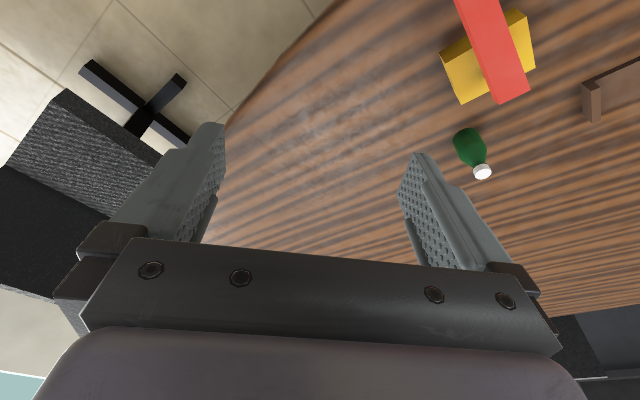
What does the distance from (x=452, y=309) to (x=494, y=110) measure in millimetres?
718

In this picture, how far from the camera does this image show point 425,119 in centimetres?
66.5

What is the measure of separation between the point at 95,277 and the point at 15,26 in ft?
6.12

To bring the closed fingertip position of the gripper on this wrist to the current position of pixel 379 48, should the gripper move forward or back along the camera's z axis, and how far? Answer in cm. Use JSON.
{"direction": "forward", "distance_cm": 40.0}

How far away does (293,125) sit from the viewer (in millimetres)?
688

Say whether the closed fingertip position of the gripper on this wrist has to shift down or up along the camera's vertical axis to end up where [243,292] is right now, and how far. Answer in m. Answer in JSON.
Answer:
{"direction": "down", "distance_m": 0.039}

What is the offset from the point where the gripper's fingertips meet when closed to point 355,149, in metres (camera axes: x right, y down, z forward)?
(0.092, -0.109, 0.584)

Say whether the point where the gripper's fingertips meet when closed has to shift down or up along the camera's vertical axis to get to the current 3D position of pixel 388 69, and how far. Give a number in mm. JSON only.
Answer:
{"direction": "up", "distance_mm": 243}

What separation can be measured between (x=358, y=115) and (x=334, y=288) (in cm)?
64.3

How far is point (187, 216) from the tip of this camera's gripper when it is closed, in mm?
73

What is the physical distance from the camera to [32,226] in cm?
111.7

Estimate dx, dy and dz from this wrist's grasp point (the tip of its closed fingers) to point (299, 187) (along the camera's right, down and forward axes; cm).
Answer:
(-5.9, -1.7, 69.5)

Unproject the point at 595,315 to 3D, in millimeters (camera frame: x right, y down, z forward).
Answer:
(2110, 885, 2207)

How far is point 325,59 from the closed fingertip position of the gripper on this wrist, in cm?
49.2

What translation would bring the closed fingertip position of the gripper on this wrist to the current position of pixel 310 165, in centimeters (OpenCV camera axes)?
(-2.5, -7.4, 63.0)

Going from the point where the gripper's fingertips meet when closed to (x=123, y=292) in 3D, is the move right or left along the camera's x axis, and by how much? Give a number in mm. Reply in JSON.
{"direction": "left", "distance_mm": 36}

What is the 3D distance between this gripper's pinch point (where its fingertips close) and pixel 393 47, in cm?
50.2

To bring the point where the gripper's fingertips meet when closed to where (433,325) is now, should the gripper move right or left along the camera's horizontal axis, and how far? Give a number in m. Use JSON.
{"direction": "right", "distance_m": 0.025}

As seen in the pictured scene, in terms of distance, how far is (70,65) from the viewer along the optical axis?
4.421 feet

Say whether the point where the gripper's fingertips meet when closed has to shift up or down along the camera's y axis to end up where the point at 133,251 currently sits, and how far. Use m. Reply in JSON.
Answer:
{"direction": "down", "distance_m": 0.031}
